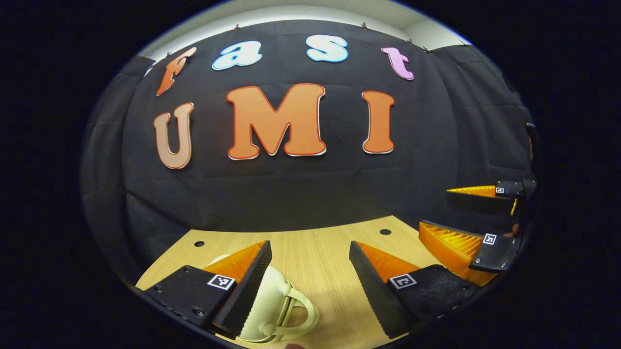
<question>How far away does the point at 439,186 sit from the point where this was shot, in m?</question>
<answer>0.736 m</answer>
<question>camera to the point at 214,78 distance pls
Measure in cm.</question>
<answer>42.8 cm</answer>
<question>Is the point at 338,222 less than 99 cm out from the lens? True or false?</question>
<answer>True</answer>
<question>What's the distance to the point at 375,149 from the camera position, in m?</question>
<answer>0.625 m</answer>
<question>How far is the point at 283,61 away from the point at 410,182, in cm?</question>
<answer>87.8 cm</answer>
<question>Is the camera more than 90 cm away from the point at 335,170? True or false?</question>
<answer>False</answer>
